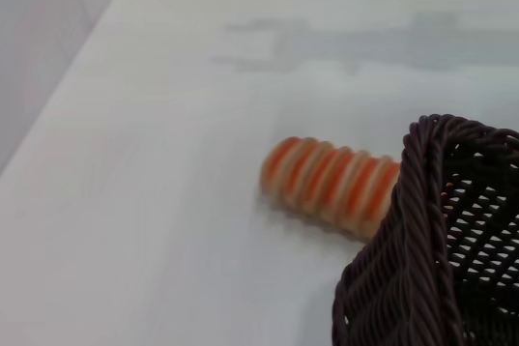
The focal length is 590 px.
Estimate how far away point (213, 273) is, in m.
0.459
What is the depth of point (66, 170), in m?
0.555
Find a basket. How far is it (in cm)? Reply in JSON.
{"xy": [466, 269], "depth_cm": 40.2}
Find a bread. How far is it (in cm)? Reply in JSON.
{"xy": [330, 183], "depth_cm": 44.8}
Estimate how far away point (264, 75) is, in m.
0.615
